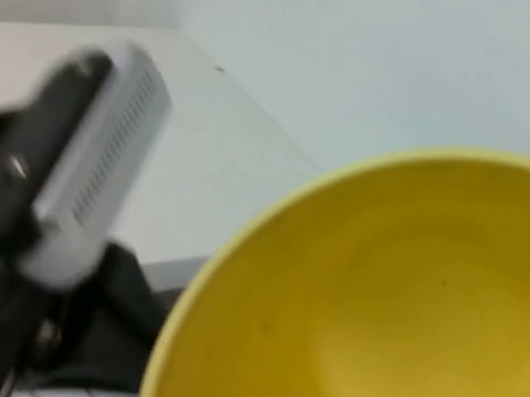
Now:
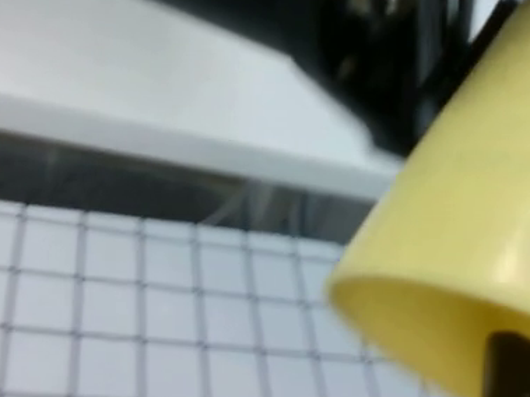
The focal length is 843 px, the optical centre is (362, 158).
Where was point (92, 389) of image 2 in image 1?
out of view
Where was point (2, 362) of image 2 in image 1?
out of view
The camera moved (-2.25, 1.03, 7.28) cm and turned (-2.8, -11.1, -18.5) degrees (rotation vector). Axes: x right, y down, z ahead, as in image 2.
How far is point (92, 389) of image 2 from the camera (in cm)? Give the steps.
In image 1: out of view, so can't triangulate
Estimated depth: about 47.0 cm
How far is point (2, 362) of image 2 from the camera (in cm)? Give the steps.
In image 1: out of view, so can't triangulate
Estimated depth: about 45.9 cm
